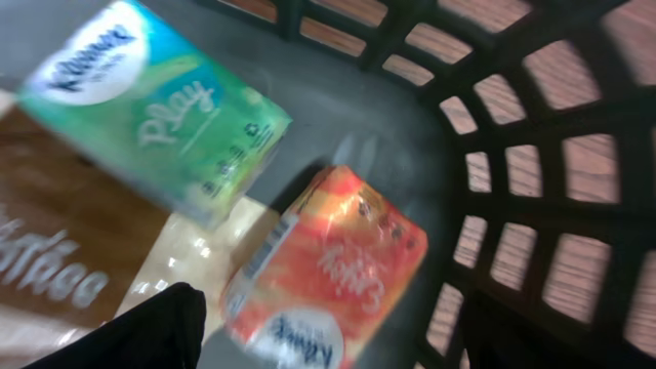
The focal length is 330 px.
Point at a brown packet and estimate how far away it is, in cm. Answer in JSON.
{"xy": [51, 268], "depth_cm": 11.3}
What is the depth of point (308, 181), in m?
0.150
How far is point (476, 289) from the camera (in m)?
0.127
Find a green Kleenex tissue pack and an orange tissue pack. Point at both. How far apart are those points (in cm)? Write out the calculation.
Green Kleenex tissue pack: pixel (154, 113), depth ≈ 11.2 cm
Orange tissue pack: pixel (328, 272), depth ≈ 12.5 cm
Gap across the image ≈ 8.2 cm
Depth gap = 12.5 - 11.2 = 1.3 cm
Straight-line distance = √(gap across the image² + depth gap²) = √(8.2² + 1.3²) = 8.3 cm
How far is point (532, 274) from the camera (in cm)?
10.6
